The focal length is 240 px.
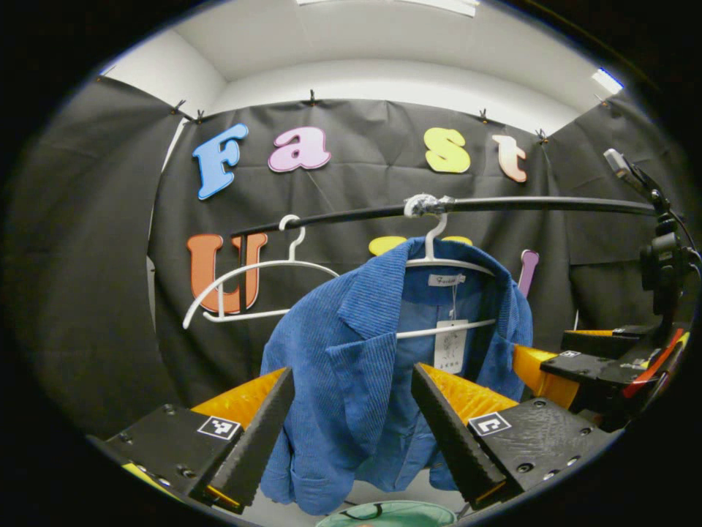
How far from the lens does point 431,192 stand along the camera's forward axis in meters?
0.681

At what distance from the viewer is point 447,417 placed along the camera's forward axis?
0.075 m

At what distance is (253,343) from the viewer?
0.650 meters

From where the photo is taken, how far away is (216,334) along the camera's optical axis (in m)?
0.644

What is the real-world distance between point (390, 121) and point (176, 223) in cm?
86.8

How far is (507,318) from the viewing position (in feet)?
0.756

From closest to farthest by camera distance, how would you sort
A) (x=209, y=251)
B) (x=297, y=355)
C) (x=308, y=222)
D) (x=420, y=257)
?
(x=297, y=355) < (x=420, y=257) < (x=308, y=222) < (x=209, y=251)

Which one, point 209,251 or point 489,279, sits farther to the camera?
point 209,251

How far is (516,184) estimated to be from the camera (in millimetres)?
646

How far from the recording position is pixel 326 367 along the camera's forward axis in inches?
8.67

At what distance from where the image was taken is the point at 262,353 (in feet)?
2.136

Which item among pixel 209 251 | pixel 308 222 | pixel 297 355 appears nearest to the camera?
pixel 297 355

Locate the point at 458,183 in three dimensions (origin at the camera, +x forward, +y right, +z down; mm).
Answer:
(671, 355, -302)

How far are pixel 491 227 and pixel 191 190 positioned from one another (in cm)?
104.4

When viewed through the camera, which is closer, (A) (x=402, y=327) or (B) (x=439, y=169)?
(A) (x=402, y=327)

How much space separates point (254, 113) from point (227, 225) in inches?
21.75

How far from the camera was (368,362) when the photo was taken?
0.685ft

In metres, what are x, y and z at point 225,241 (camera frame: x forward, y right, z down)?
(0.664, -0.399, -0.082)

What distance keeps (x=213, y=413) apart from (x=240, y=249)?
1.483ft

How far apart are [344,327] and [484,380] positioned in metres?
0.209

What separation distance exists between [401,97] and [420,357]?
3.223 feet

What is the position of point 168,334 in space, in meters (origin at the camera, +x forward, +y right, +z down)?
(0.635, -0.684, 0.297)
